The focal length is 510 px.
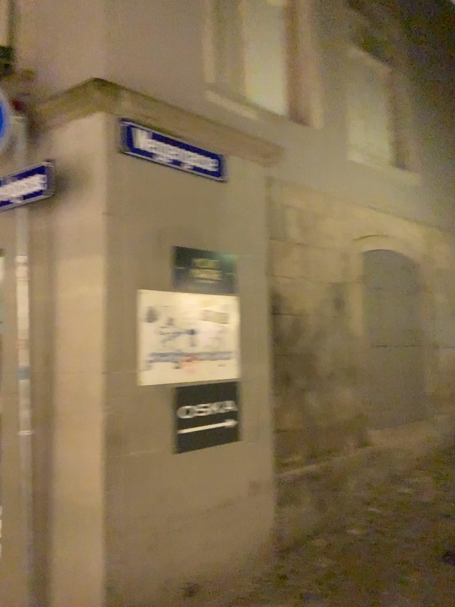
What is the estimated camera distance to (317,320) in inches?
165

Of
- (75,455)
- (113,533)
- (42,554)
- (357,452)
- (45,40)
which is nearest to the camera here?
(113,533)

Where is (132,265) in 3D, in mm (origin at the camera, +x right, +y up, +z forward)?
(-547, 183, 2957)

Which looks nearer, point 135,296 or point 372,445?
point 135,296

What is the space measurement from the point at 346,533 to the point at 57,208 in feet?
10.2

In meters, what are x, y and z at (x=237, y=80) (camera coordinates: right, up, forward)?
(0.08, 1.74, 4.07)

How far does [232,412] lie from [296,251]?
1447mm

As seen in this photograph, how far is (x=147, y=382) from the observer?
2953 mm

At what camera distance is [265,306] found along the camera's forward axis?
3.68 meters

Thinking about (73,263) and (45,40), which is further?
(45,40)

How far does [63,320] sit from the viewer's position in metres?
3.10

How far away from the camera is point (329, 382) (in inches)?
167

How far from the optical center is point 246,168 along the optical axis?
366 cm

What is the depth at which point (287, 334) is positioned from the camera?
3902 millimetres

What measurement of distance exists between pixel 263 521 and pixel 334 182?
9.42ft

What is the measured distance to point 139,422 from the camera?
2.90 m

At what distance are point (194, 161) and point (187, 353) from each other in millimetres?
1244

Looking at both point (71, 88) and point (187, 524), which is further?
point (71, 88)

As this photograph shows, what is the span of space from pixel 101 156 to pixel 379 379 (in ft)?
10.6

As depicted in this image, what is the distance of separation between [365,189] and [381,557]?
3143mm

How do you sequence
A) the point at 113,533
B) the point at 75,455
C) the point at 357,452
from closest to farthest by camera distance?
the point at 113,533 → the point at 75,455 → the point at 357,452

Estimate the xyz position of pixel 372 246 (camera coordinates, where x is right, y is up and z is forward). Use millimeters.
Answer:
(1388, 480, 4832)

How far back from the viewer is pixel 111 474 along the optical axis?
2.78 metres
